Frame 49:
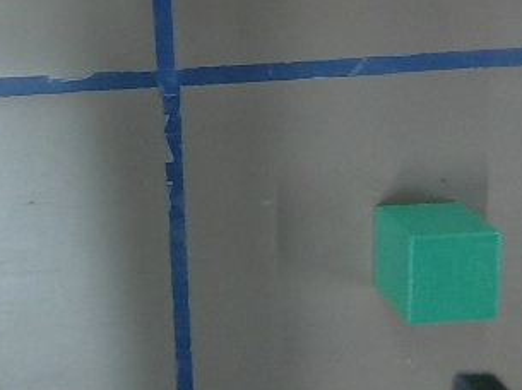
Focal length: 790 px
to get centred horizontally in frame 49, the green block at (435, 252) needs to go left.
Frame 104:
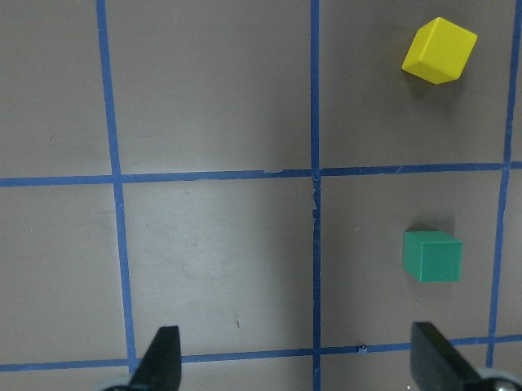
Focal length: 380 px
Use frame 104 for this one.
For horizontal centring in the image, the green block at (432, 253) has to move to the left.
